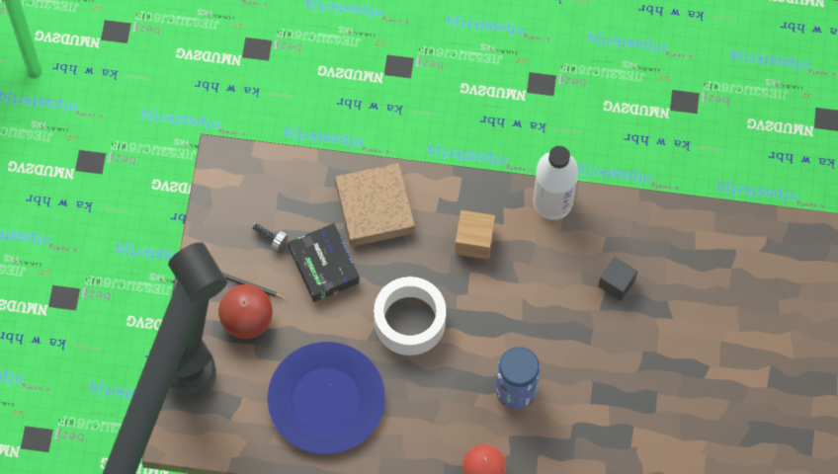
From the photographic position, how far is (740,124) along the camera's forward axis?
15.893 feet

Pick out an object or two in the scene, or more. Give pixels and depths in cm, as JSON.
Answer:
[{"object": "plate", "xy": [326, 397], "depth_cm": 372.9}, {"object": "jar", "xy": [517, 377], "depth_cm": 362.5}]

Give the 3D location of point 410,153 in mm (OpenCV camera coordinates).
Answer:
(-15, -154, 4820)

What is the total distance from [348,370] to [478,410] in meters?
0.195

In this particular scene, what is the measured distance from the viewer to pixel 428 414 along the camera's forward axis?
3725 millimetres

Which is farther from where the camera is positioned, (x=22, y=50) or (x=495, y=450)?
(x=22, y=50)

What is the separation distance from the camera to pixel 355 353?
374.3cm

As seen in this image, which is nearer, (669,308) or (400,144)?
(669,308)

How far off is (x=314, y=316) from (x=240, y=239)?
16.2cm

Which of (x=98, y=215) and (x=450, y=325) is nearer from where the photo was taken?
(x=450, y=325)

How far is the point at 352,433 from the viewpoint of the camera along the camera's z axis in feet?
12.149

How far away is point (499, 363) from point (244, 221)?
1.494 ft

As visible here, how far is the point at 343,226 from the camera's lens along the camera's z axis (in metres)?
3.828

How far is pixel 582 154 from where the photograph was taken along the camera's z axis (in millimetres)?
4821

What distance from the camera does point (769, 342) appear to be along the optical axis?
148.29 inches

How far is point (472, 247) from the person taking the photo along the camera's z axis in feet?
12.386

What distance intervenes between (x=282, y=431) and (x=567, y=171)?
54.6 centimetres

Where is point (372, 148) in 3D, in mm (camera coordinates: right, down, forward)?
(-87, -163, 4824)
